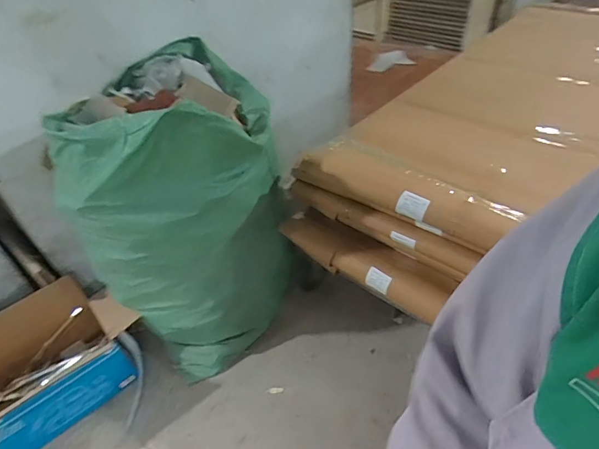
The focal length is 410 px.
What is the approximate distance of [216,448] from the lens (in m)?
1.345

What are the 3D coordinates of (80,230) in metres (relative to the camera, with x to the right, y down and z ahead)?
(-0.634, 0.018, 1.199)

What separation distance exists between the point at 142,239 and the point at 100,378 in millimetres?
595

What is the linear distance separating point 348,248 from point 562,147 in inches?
30.14

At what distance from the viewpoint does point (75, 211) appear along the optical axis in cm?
109.4

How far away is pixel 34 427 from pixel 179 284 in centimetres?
61.7

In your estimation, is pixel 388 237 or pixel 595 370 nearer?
pixel 595 370

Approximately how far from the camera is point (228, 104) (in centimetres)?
105.9

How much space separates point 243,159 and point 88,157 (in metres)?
0.361

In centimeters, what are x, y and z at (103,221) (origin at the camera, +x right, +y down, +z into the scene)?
(-52.2, -0.8, 110.4)

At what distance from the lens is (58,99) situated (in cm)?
123.3

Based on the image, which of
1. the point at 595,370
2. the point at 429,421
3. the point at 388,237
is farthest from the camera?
the point at 388,237

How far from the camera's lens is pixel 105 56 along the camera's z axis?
4.321 ft

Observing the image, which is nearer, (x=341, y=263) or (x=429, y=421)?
(x=429, y=421)

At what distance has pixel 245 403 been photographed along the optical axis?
1429 millimetres

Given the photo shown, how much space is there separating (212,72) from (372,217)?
0.636m

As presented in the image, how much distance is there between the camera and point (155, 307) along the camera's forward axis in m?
1.362

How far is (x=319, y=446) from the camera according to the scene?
1326mm

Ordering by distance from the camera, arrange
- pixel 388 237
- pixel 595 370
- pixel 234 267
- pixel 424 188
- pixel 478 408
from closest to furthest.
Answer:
pixel 595 370, pixel 478 408, pixel 424 188, pixel 388 237, pixel 234 267

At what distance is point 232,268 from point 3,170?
2.409 feet

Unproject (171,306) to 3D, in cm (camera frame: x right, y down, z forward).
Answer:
(-41.7, 26.7, 134.3)

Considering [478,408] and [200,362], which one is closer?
[478,408]

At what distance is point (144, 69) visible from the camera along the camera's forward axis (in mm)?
1284
